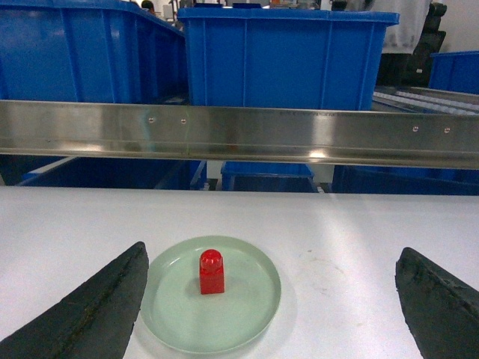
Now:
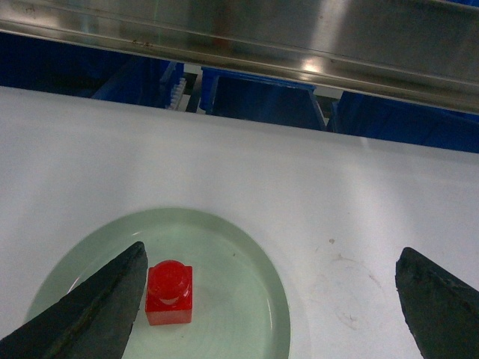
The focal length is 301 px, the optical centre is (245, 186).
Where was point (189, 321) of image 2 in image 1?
[223, 292]
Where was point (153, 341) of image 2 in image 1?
[203, 302]
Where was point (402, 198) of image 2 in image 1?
[360, 225]
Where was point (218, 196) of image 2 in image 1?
[236, 232]
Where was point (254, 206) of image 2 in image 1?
[259, 236]
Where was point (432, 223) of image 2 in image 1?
[382, 238]
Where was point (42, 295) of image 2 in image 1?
hidden
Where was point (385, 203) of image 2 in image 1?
[347, 229]
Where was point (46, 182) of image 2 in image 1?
[133, 233]
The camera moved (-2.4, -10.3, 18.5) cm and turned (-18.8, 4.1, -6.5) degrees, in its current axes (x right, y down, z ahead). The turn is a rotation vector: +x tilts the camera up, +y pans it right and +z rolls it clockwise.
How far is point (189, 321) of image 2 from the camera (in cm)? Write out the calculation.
Match in image 1: (223, 292)
Lens distortion: small
Corrected for the turn = (223, 292) rotated by (18.8, -4.1, 6.5) degrees = (197, 186)
Disparity in y = 186 - 321 = -135 px
Pixels from centre = 186 - 186 = 0 px
Depth = (focal length · move down - pixels from centre · move ahead) / disparity = (301 · (-10.3) - 0 · 18.5) / (-135) = (-3100.3 - 0) / (-135) = -3100.3 / (-135) = 23.0 cm
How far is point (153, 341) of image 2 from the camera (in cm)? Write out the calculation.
Match in image 1: (203, 302)
Lens distortion: small
Corrected for the turn = (203, 302) rotated by (18.8, -4.1, 6.5) degrees = (177, 193)
Disparity in y = 193 - 341 = -148 px
Pixels from centre = 193 - 186 = 7 px
Depth = (focal length · move down - pixels from centre · move ahead) / disparity = (301 · (-10.3) - 7 · 18.5) / (-148) = (-3100.3 - 129.5) / (-148) = -3229.8 / (-148) = 21.8 cm
